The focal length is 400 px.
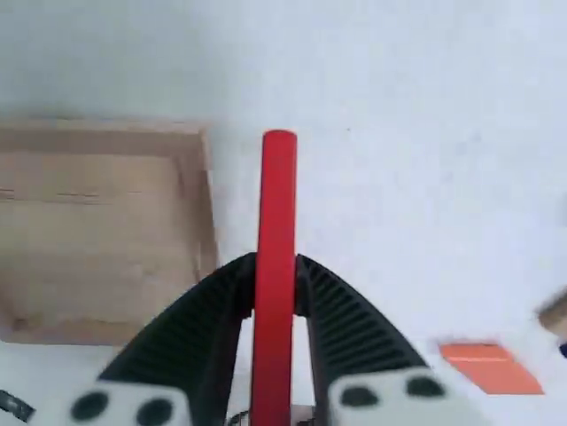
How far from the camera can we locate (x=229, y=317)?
0.333ft

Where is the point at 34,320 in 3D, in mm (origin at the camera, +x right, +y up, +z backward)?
(-133, -55, -205)

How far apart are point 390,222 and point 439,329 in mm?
75

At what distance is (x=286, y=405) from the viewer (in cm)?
10.1

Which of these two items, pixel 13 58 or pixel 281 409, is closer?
pixel 281 409

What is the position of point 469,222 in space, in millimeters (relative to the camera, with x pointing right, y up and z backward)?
(72, -4, -165)

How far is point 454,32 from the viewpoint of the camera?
0.123m

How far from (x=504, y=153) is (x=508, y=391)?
0.155 m

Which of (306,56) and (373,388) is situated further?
(306,56)

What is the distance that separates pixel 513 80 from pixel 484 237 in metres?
0.066

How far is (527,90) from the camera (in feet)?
0.436

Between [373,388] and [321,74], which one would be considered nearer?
[373,388]

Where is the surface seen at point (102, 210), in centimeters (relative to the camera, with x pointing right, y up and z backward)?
(-7.8, 0.1, -16.3)

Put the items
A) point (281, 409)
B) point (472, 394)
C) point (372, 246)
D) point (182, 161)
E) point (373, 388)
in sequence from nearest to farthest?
point (373, 388), point (281, 409), point (182, 161), point (372, 246), point (472, 394)

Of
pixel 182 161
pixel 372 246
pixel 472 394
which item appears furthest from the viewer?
pixel 472 394

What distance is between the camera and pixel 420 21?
4.80 inches

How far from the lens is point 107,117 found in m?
0.142

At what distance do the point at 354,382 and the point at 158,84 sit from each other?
11.1 cm

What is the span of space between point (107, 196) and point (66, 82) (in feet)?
0.145

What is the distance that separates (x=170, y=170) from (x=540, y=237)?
0.153 meters

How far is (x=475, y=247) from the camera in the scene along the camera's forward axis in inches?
6.80

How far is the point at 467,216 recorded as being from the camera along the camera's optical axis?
164mm

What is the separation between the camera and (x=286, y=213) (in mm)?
115
